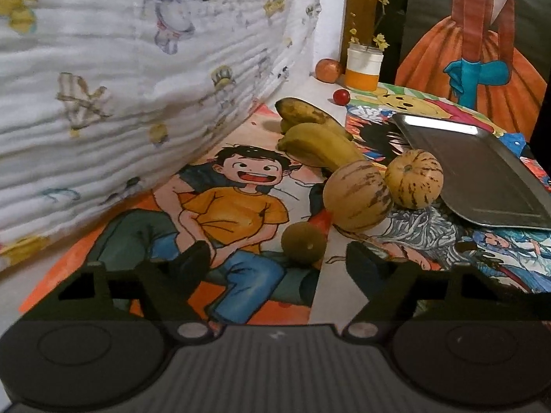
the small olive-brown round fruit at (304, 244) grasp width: 2.9 cm
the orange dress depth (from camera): 72.8 cm
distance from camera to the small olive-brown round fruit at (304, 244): 17.1 cm
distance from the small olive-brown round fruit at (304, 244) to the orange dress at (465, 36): 96.5 cm
